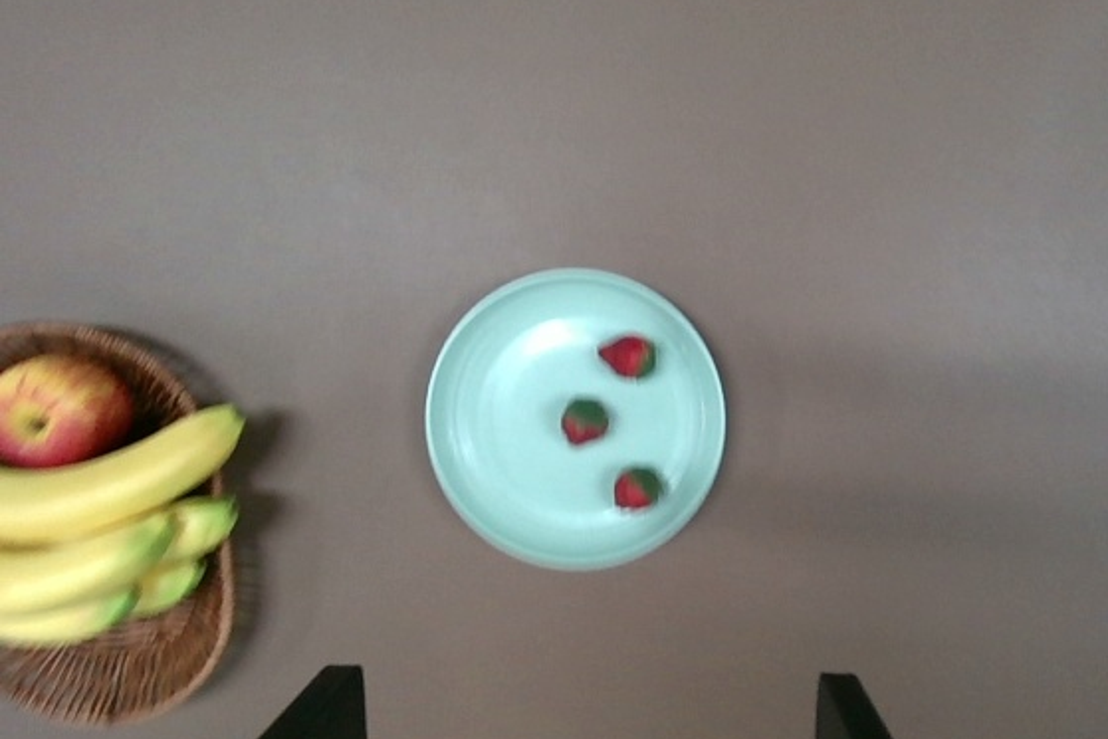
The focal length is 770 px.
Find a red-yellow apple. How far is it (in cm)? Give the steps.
Location: (60, 409)
Edges: (68, 357), (68, 466)
Size in the image = 466 - 357 = 109 px
True size ≈ 6.7 cm
Distance from the camera = focal length * true size / size in the image = 770 * 6.7 / 109 = 47.3 cm
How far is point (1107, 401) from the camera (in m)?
0.536
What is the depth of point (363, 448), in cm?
53.8
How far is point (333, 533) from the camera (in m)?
0.548
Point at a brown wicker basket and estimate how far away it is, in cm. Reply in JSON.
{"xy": [119, 666], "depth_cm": 55.0}
